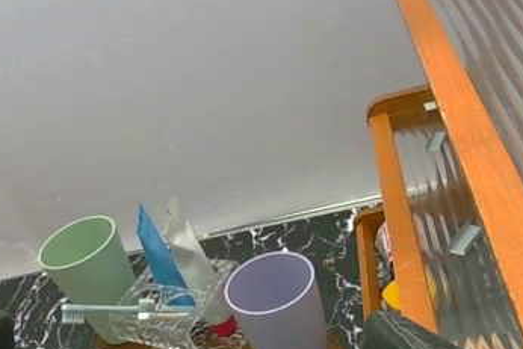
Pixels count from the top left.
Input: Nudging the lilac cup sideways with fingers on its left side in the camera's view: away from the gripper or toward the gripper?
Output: away from the gripper
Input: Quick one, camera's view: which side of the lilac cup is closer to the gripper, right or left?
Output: left
